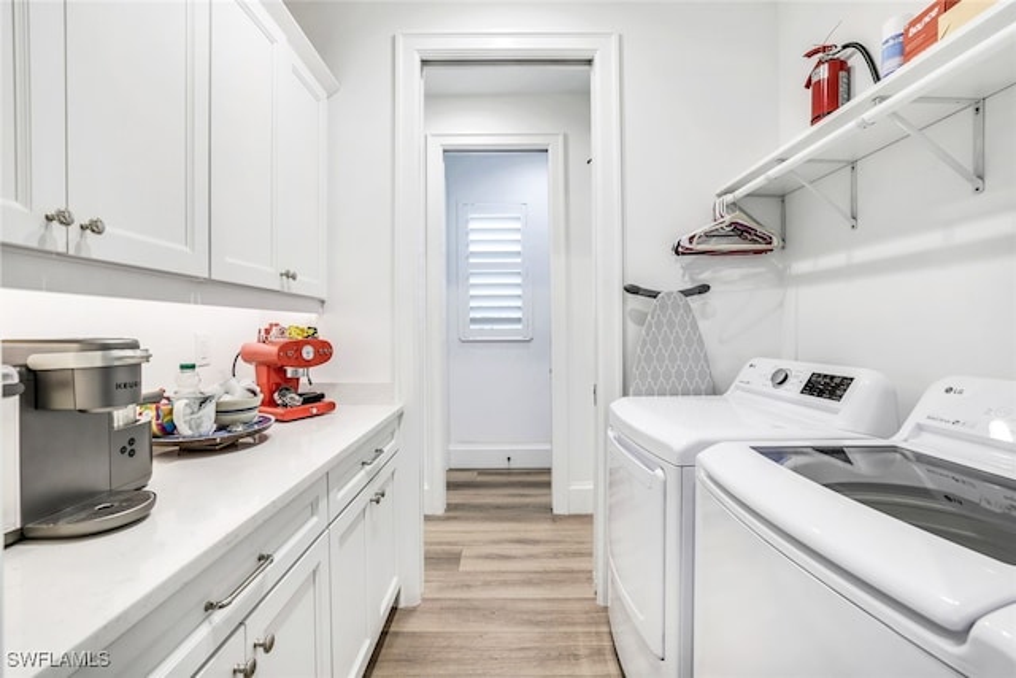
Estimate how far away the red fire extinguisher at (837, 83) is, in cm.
156.8
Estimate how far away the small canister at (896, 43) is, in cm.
123.0
